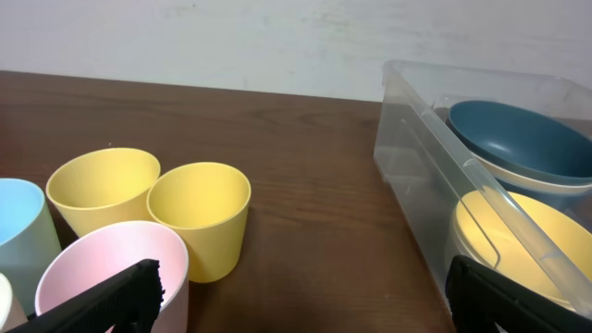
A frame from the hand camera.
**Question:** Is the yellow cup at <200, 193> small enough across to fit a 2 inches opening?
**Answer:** No

